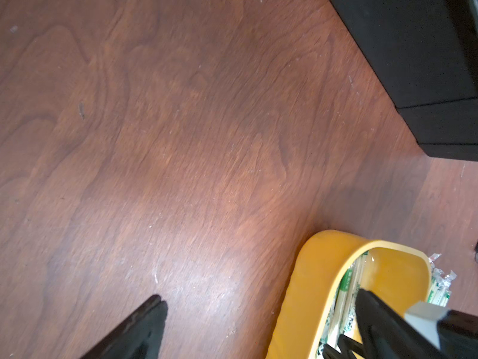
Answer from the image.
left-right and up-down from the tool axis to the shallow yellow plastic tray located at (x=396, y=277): right by 0.174 metres, down by 0.136 metres
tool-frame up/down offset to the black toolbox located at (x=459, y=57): up by 0.099 metres
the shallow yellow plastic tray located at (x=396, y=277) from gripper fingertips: 0.252 metres
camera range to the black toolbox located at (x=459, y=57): 0.161 metres
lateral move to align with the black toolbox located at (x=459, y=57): right by 0.157 metres
